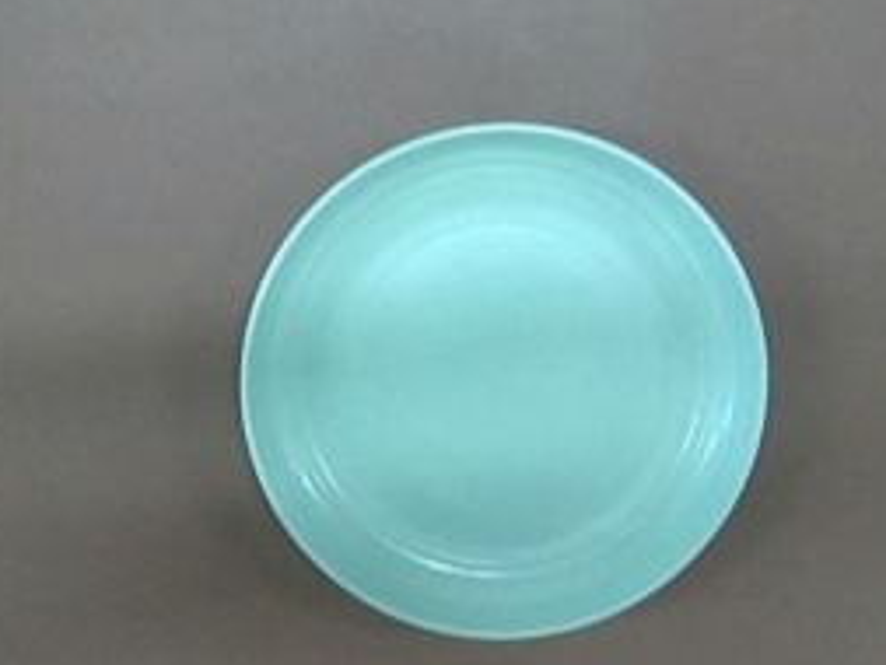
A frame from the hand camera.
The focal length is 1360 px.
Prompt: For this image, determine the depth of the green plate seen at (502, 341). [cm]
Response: 52.9 centimetres from the camera.

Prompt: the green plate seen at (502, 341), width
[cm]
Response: Probably around 19.7 centimetres.

